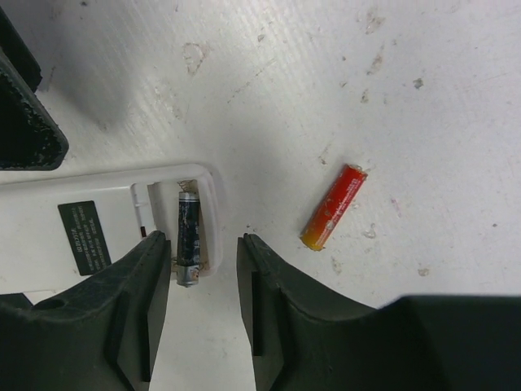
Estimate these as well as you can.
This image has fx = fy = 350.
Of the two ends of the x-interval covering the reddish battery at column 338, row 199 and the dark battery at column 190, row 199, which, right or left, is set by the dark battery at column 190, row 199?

left

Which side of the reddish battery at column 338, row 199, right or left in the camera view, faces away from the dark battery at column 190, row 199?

right

